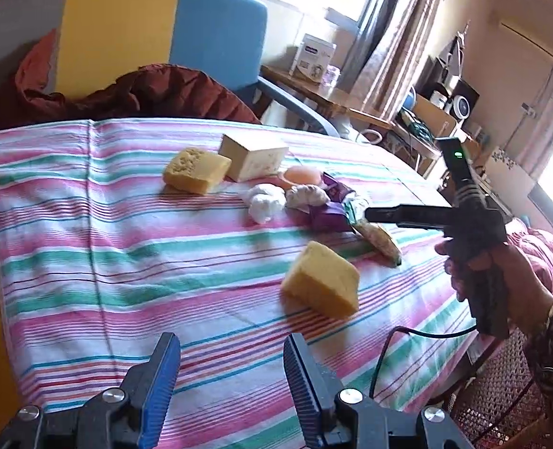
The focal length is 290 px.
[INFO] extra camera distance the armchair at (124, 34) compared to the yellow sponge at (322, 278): 46.2 cm
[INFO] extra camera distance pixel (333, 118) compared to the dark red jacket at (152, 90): 66.8 cm
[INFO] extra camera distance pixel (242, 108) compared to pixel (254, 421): 53.8 cm
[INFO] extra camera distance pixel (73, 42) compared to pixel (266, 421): 45.4 cm
